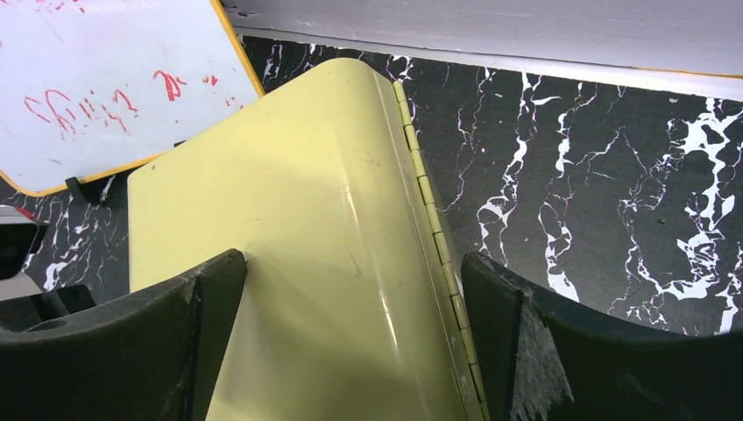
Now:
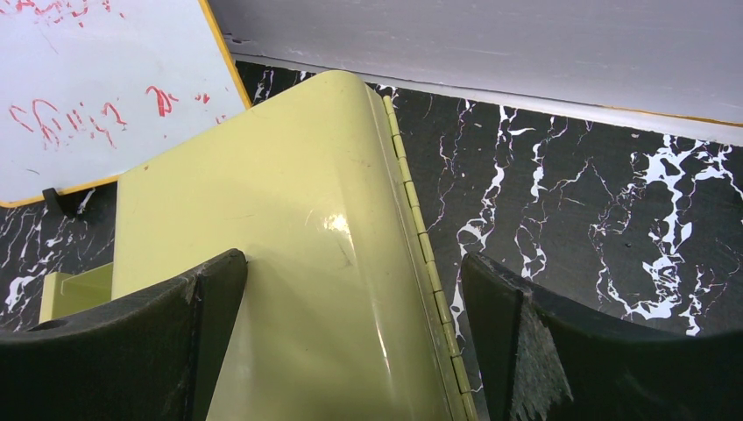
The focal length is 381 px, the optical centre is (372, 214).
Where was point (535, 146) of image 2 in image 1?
[561, 117]
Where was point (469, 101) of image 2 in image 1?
[488, 69]
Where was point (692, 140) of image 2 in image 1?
[739, 103]
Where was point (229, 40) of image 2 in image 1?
[235, 14]
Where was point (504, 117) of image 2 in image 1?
[527, 86]
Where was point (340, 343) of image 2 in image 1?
[353, 355]
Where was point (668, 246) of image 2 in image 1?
[706, 221]
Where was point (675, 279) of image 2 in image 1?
[713, 257]
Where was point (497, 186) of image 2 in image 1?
[519, 161]
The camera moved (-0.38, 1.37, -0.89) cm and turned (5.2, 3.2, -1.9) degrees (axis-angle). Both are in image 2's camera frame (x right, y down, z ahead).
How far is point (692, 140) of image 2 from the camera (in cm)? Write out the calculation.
Match in image 1: (739, 103)
Lens distortion: small
With the camera's turn undone = (739, 103) rotated by (-5.2, -3.2, 1.9) degrees = (696, 155)
Disparity in y = 155 - 140 = 15 px
Pixels from centre = 155 - 214 = -59 px
Depth = (focal length · move down - pixels from centre · move ahead) / disparity = (381 · 1.37 - (-59) · (-0.89)) / 15 = (521.97 - 52.51) / 15 = 469.46 / 15 = 31.3 cm
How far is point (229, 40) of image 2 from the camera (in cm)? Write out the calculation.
Match in image 1: (235, 14)
Lens distortion: small
With the camera's turn undone = (235, 14) rotated by (-5.2, -3.2, 1.9) degrees = (223, 48)
Disparity in y = 48 - 40 = 8 px, too small to triangulate
Depth ≈ 47.7 cm
